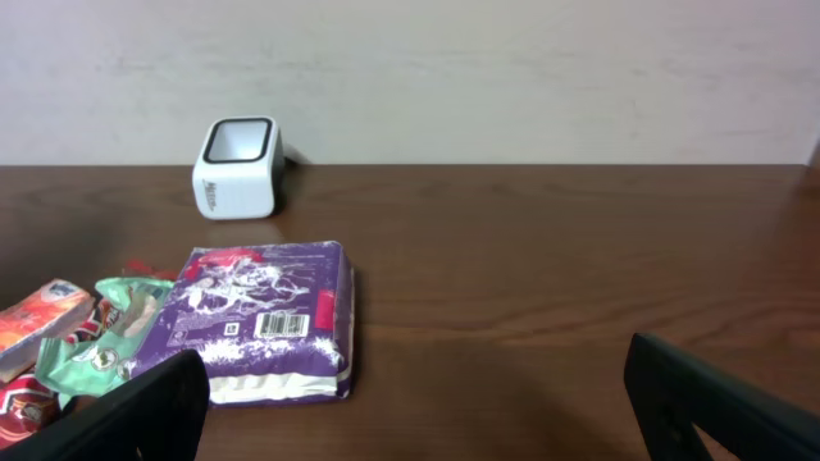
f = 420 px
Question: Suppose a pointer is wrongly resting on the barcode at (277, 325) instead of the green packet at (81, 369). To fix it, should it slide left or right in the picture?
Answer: left

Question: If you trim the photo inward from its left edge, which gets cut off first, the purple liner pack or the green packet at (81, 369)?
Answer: the green packet

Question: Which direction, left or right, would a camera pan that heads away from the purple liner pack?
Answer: right

